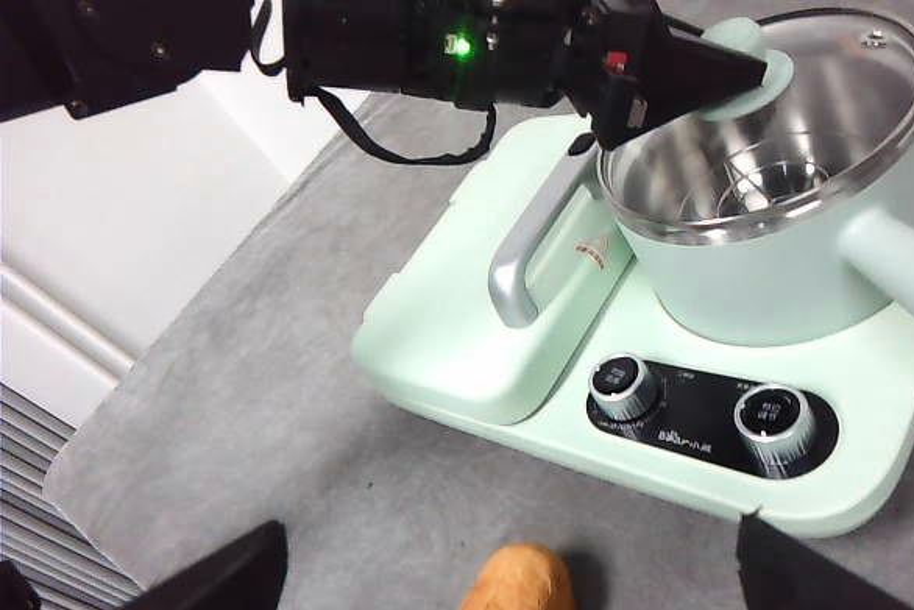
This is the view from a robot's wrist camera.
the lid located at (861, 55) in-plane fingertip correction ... right: 16 cm; up: 9 cm
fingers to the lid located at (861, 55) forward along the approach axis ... 26 cm
